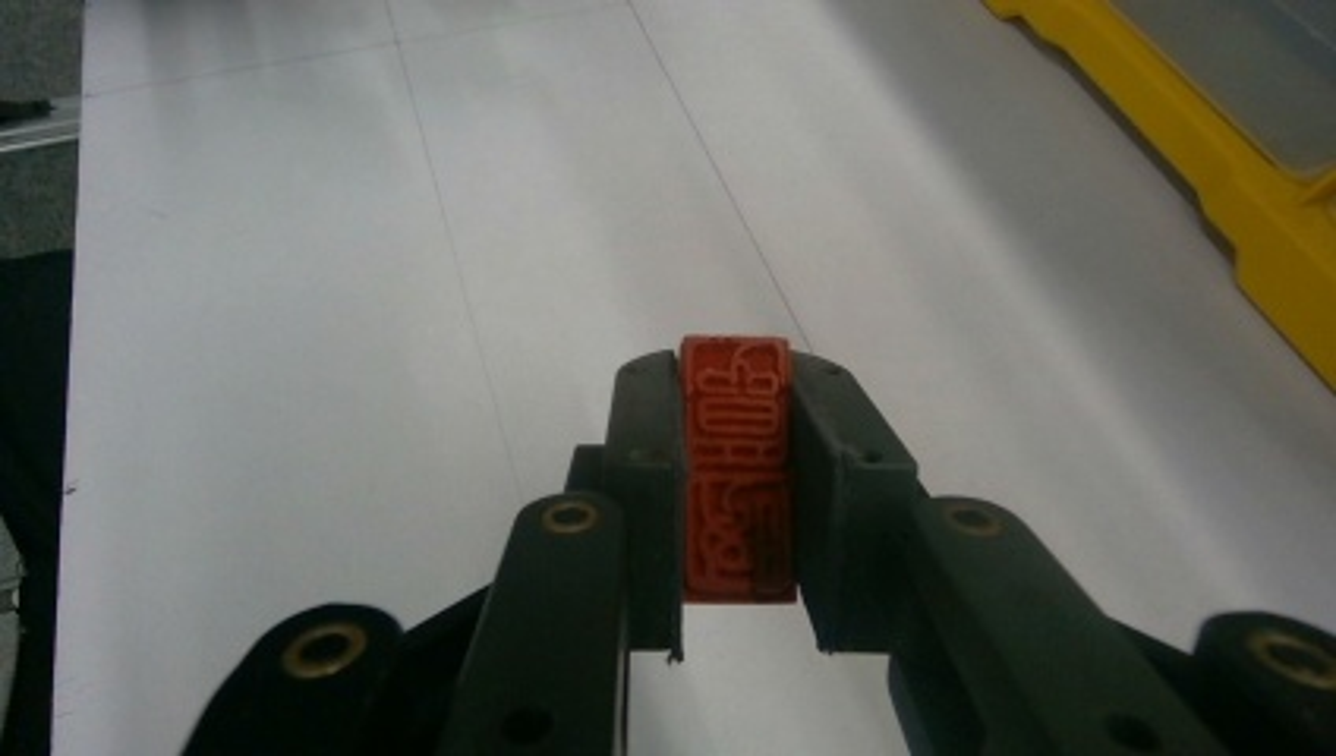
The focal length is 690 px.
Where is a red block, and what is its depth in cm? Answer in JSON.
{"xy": [732, 464], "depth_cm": 9.4}
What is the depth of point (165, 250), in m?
0.207
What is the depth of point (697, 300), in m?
0.212
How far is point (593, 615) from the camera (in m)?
0.058
